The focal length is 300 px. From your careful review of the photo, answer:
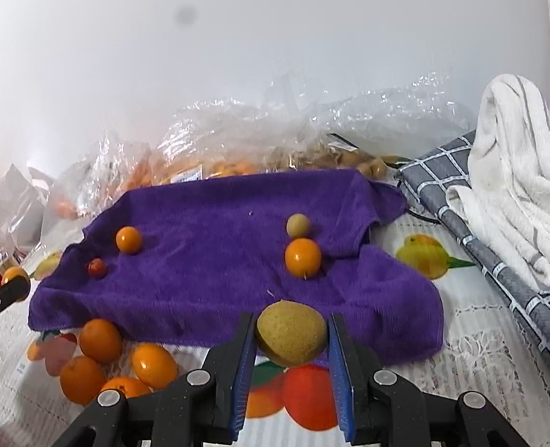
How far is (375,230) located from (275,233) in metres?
0.103

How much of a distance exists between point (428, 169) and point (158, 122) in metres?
0.438

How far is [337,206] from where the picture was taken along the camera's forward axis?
12.57 inches

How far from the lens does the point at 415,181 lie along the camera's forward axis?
29.5 centimetres

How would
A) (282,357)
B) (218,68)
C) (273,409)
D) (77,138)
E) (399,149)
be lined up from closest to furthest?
(282,357) < (273,409) < (399,149) < (218,68) < (77,138)

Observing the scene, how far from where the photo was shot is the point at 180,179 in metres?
0.418

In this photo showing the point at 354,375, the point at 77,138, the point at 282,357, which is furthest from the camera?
the point at 77,138

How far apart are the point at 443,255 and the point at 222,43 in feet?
1.383

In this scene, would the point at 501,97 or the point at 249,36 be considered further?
the point at 249,36

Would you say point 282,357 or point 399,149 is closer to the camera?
point 282,357

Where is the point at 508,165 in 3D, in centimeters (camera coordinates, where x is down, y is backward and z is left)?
(-5.8, -20.5, -20.9)

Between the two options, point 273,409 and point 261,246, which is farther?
point 261,246

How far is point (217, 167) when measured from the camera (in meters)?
0.416

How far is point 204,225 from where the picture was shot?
346 millimetres

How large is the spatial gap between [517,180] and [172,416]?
28.5 centimetres

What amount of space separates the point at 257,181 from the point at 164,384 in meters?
0.250

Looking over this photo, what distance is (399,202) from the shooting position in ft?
1.024

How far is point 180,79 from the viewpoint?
0.440 metres

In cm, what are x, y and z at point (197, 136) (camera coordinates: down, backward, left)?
(-12.7, -41.5, 11.4)

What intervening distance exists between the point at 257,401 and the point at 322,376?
0.046 m

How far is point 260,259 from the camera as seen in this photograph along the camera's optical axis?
27.8 cm

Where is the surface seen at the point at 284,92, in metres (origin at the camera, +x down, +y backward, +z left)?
(-0.172, -0.367, -0.011)

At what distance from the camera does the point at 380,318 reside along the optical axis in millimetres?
170
